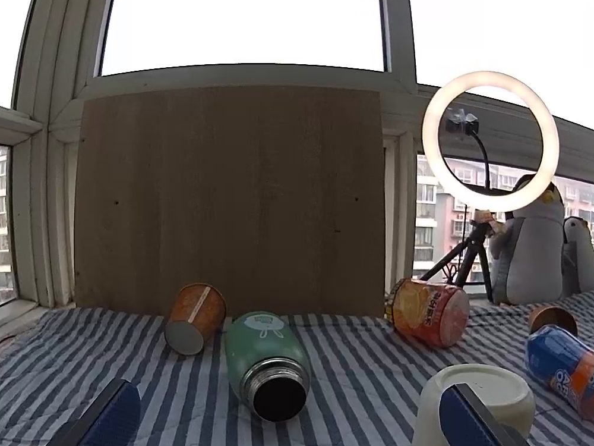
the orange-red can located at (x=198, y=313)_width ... 6.2cm
